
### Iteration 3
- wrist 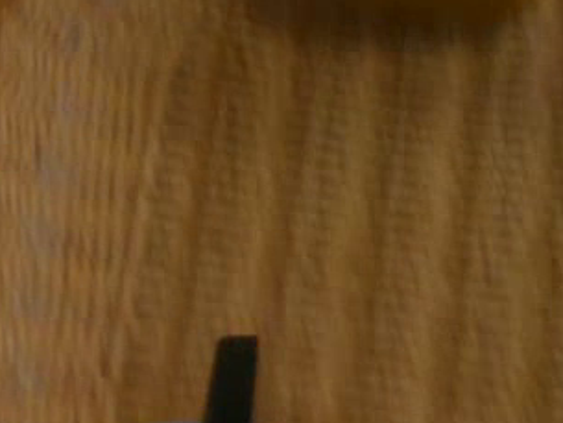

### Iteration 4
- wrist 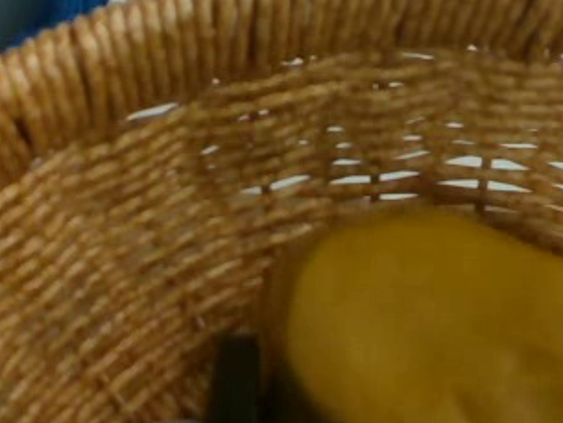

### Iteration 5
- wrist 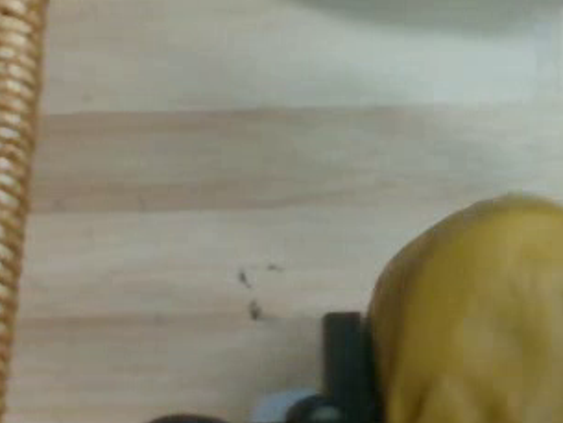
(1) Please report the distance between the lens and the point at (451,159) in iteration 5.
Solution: 0.259 m.
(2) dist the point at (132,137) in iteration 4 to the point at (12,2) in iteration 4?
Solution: 0.419 m.
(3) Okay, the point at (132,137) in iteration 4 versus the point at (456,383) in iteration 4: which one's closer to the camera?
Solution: The point at (456,383) in iteration 4.
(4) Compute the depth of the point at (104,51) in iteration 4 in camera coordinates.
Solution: 0.178 m.
